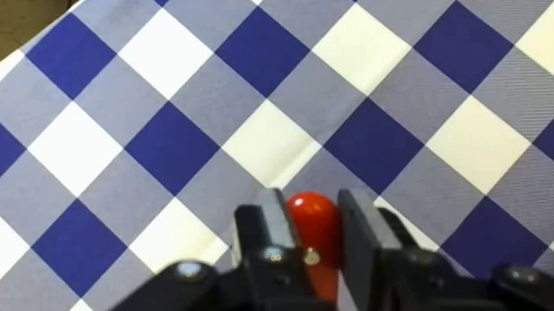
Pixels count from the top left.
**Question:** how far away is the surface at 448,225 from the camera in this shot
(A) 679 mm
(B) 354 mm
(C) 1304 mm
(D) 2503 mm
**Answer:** (B) 354 mm

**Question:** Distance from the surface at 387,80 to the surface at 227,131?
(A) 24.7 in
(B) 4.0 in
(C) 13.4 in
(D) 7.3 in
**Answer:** (B) 4.0 in

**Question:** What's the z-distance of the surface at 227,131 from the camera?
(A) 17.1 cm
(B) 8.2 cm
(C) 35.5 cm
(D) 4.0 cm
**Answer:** (C) 35.5 cm

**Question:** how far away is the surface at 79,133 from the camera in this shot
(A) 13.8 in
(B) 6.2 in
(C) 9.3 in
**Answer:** (A) 13.8 in

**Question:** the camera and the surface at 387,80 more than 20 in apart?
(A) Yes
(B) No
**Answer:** (B) No

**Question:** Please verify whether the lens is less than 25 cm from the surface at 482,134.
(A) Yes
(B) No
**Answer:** (B) No

